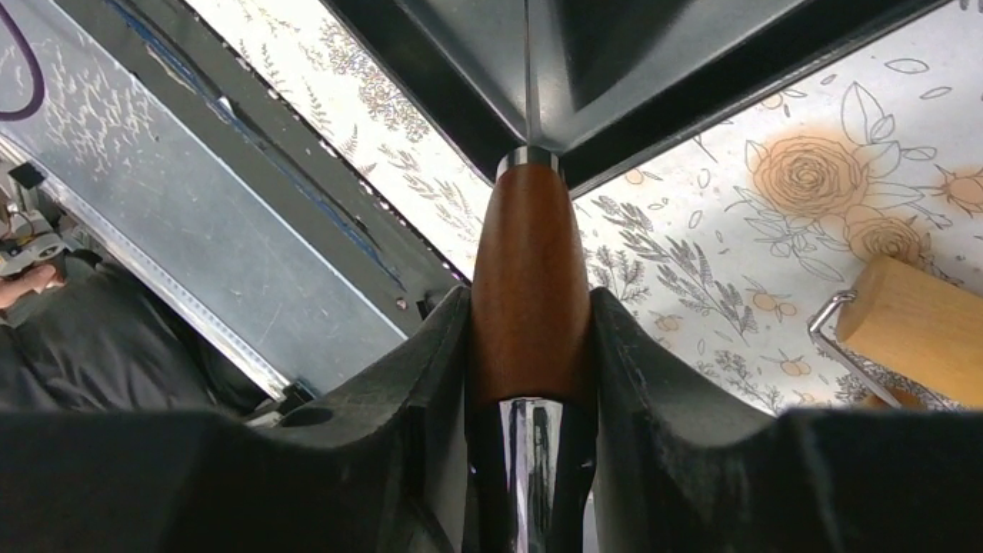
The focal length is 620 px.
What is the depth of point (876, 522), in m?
0.03
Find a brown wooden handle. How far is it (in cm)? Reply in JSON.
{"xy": [530, 353], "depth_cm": 11.1}
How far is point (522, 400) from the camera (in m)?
0.10
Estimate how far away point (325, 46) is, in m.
0.34
